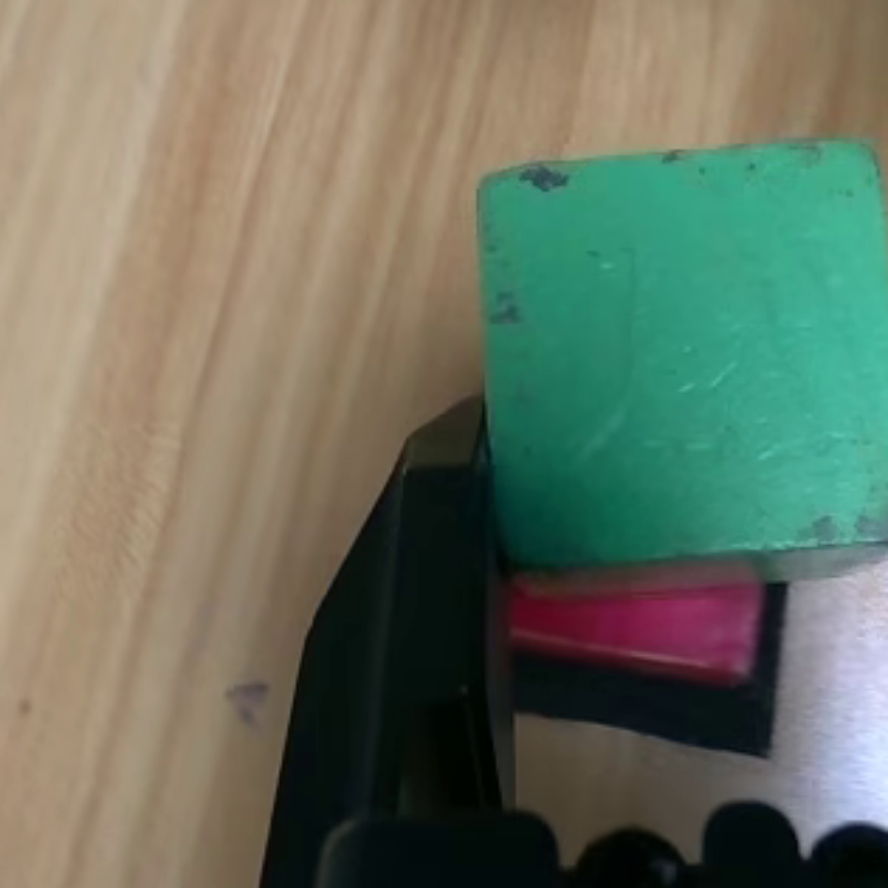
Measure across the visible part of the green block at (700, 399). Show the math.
Physical size ≈ 4.3 cm
Endpoints: (680, 154), (714, 570)
Apparent size = √((714 − 680)² + (570 − 154)²) = 417 px
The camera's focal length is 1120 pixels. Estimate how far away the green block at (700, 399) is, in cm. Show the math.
Distance = focal length × physical size ÷ apparent size = 1120 × 4.3 ÷ 417 = 11.5 cm
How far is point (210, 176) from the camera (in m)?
0.21
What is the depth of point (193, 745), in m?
0.18
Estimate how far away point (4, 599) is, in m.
0.19
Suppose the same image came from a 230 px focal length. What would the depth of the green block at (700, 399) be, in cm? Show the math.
Distance = focal length × physical size ÷ apparent size = 230 × 4.3 ÷ 417 = 2.4 cm
